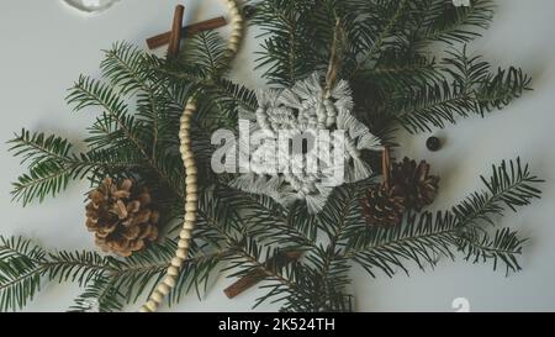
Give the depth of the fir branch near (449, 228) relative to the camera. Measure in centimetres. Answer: 85 cm
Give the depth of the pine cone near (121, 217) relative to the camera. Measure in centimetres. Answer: 85 cm
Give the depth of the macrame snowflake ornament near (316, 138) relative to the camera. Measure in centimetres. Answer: 86 cm
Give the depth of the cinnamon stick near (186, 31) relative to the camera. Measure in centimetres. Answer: 93 cm
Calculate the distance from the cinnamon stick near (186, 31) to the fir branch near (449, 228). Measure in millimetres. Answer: 321 mm
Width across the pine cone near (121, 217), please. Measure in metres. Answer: 0.07 m
